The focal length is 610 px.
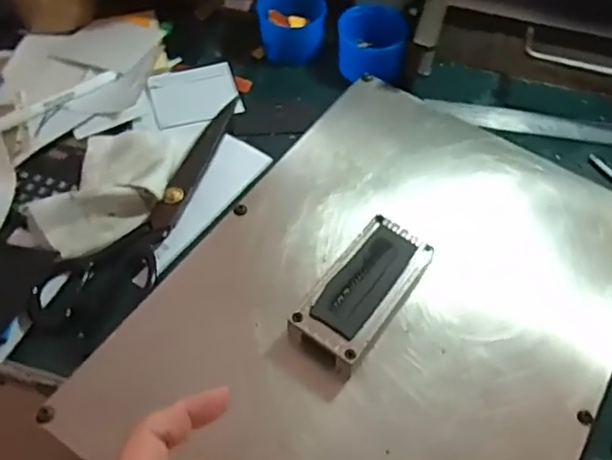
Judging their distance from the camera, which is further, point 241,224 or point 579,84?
point 579,84

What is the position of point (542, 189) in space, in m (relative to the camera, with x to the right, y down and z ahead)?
(0.192, -0.033, 0.482)

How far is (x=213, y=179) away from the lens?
0.53 m

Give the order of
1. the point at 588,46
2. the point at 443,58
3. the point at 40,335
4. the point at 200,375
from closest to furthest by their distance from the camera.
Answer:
the point at 200,375
the point at 40,335
the point at 588,46
the point at 443,58

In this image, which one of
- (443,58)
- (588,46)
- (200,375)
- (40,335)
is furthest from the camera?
(443,58)

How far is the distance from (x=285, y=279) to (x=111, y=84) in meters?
0.27

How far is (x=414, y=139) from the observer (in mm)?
508

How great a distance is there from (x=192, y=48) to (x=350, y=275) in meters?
0.32

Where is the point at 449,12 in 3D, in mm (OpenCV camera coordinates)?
(135, -205, 556)

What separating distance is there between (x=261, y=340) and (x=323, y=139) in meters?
0.18

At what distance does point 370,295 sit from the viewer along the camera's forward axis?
408 millimetres

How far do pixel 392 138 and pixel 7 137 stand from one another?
0.33 m

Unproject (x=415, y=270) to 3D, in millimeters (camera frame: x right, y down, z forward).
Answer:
(76, 28, 421)

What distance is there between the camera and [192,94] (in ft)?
1.86

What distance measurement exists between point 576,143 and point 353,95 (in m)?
0.21

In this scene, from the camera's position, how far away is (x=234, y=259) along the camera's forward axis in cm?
45.0

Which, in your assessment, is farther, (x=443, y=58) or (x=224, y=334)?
(x=443, y=58)

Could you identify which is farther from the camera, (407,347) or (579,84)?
(579,84)

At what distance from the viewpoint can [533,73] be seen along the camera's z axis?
59.7 centimetres

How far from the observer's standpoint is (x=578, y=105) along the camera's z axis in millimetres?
575

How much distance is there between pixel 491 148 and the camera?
507mm

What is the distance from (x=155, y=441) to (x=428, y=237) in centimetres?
24.7

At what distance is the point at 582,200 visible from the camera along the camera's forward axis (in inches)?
18.76
